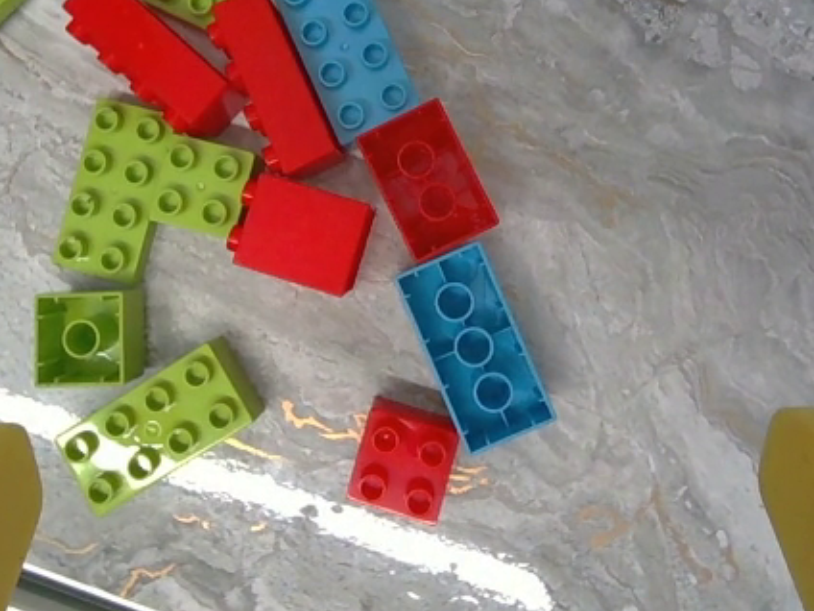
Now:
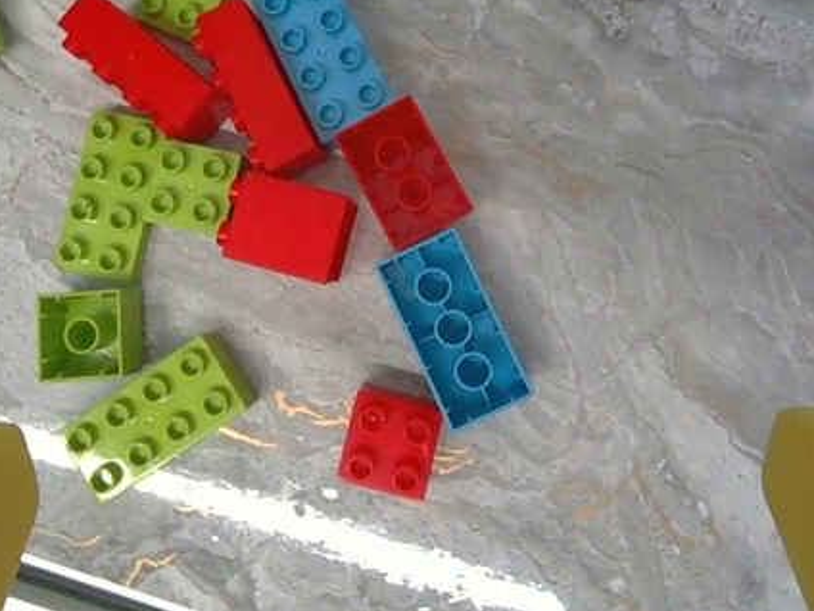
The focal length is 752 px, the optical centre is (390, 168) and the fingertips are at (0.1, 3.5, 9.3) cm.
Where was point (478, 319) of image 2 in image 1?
[499, 337]
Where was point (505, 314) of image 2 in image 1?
[527, 331]
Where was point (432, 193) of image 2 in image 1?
[456, 203]
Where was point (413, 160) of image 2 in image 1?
[437, 167]
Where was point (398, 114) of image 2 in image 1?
[423, 118]
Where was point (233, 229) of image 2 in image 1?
[245, 234]
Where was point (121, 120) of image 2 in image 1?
[127, 110]
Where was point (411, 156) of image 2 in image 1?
[435, 163]
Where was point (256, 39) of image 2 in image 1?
[275, 31]
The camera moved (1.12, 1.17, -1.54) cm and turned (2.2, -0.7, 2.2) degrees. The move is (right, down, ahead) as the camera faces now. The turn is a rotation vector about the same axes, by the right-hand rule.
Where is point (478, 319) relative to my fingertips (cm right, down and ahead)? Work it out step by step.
Match in image 1: (499, 337)
Lens distortion: small
Without the rotation = (499, 337) rotated by (-2.2, 0.7, -2.2) degrees = (517, 363)
Parallax in y = 363 - 319 = 44 px
Pixels from centre = 363 - 168 = 195 px
Depth = (focal length * move down - pixels from centre * move ahead) / parallax = (752 * 1.17 - 195 * (-1.54)) / 44 = (879.84 - (-300.3)) / 44 = 1180.14 / 44 = 26.8 cm
Right of the camera = (x - centre x) * depth / focal length = (478 - 390) * 26.8 / 752 = 3.1 cm
Down from the camera = (y - centre y) * depth / focal length = (319 - 168) * 26.8 / 752 = 5.4 cm
From the fingertips = (right, down, depth) - fingertips = (3.1, 5.4, 26.8) - (0.1, 3.5, 9.3) = (3.0, 1.9, 17.5) cm
Would closing now pinch that exact spot? no
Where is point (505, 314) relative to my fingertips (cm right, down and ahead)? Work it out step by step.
Match in image 1: (527, 331)
Lens distortion: small
Without the rotation = (527, 331) rotated by (-2.2, 0.7, -2.2) degrees = (545, 356)
Parallax in y = 356 - 314 = 42 px
Pixels from centre = 356 - 168 = 188 px
Depth = (focal length * move down - pixels from centre * move ahead) / parallax = (752 * 1.17 - 188 * (-1.54)) / 42 = (879.84 - (-289.52)) / 42 = 1169.36 / 42 = 27.8 cm
Right of the camera = (x - centre x) * depth / focal length = (505 - 390) * 27.8 / 752 = 4.3 cm
Down from the camera = (y - centre y) * depth / focal length = (314 - 168) * 27.8 / 752 = 5.4 cm
From the fingertips = (right, down, depth) - fingertips = (4.3, 5.4, 27.8) - (0.1, 3.5, 9.3) = (4.2, 1.9, 18.5) cm
Would closing now pinch that exact spot? no
